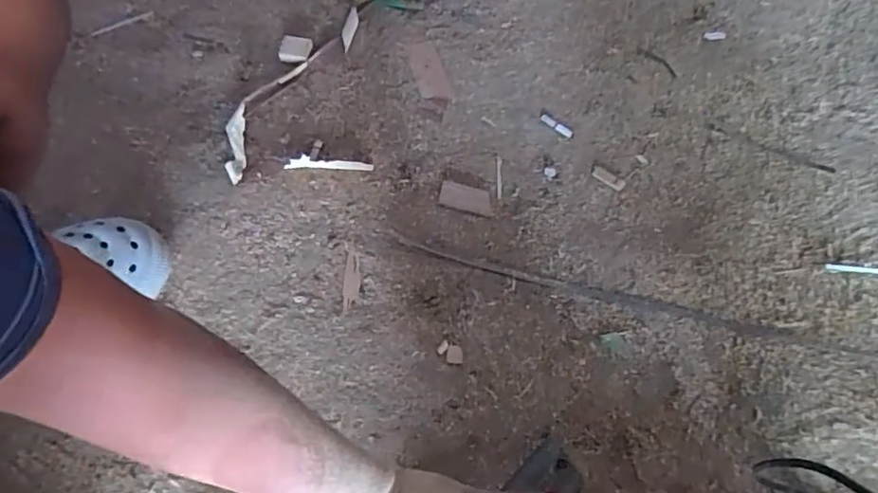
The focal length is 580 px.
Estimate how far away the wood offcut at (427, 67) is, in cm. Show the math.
Edge pixels: (419, 42), (442, 99)
Actual size ≈ 8.8 cm
Apparent size = sqrt((442 - 419)^2 + (99 - 42)^2) = 61 px
Depth = focal length * actual size / apparent size = 580 * 8.8 / 61 = 83.7 cm
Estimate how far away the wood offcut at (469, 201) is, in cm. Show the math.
Edge pixels: (439, 191), (491, 205)
Actual size ≈ 7.0 cm
Apparent size = sqrt((491 - 439)^2 + (205 - 191)^2) = 54 px
Depth = focal length * actual size / apparent size = 580 * 7.0 / 54 = 75.2 cm
